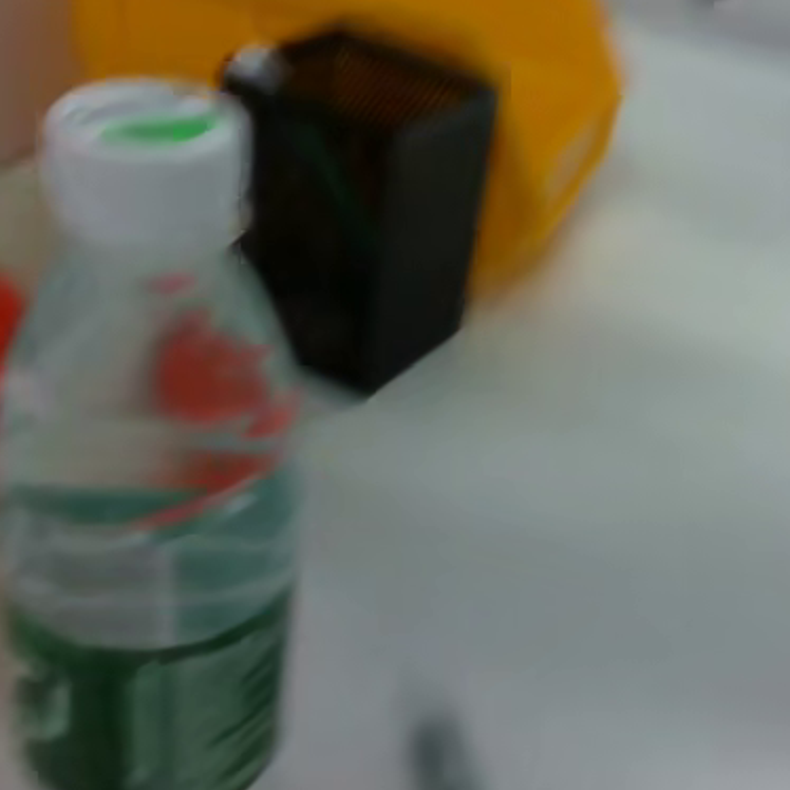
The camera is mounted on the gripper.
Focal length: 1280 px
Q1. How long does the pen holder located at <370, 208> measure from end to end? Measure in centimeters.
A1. About 13.0 centimeters

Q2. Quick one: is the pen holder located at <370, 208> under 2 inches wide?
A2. No

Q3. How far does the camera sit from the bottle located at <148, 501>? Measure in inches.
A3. About 8.8 inches

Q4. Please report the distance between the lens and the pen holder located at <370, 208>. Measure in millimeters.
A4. About 417 millimeters

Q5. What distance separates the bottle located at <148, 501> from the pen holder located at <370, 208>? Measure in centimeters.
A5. About 20.8 centimeters

